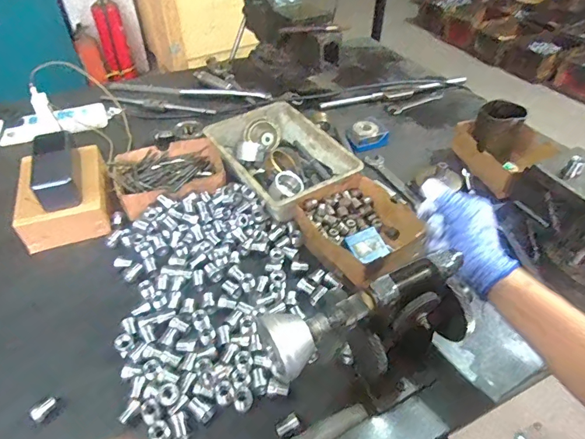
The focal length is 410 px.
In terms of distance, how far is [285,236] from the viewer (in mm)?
611

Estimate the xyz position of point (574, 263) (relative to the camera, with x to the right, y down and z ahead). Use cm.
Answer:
(38.7, 6.0, 56.5)

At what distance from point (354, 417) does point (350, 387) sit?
3.1 centimetres

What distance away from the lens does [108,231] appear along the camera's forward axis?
633mm

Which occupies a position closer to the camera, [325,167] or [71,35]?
[325,167]

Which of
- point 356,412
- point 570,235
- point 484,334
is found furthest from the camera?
point 570,235

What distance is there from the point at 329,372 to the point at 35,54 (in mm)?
2204

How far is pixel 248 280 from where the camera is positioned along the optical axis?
55.6cm

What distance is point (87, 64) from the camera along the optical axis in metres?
2.121

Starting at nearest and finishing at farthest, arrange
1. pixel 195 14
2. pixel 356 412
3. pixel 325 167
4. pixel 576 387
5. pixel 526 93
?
pixel 576 387 < pixel 356 412 < pixel 325 167 < pixel 195 14 < pixel 526 93

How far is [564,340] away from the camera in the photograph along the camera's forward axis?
0.390m

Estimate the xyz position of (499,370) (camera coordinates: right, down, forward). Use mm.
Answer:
(245, 179, 488)

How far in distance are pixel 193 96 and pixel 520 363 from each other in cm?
84.0

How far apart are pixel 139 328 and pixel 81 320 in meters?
0.098

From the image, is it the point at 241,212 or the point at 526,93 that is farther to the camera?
the point at 526,93

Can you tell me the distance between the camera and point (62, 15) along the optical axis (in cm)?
200.5

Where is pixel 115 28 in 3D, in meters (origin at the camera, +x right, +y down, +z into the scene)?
(-0.917, -0.985, 2.128)

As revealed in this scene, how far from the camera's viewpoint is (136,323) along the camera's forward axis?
50.8 centimetres

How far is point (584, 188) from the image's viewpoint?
0.544 metres

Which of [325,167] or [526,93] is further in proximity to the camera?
[526,93]

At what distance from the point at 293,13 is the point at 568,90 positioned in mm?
1978

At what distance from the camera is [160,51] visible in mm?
2318

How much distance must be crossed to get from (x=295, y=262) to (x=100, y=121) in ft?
1.812
